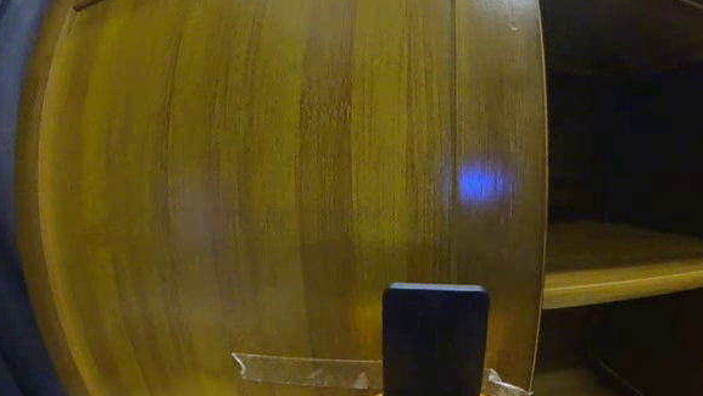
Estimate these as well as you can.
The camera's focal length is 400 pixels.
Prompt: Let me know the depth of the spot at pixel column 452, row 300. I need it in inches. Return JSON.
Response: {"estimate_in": 4.6}

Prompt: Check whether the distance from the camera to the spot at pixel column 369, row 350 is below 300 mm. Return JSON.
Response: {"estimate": true}

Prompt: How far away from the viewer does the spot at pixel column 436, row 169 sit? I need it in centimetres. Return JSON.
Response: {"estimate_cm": 14.8}

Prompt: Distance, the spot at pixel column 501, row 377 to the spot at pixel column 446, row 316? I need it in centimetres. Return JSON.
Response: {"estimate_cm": 5.8}

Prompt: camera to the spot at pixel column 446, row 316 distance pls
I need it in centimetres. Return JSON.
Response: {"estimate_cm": 11.7}

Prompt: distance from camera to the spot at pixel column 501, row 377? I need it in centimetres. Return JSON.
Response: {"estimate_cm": 14.0}

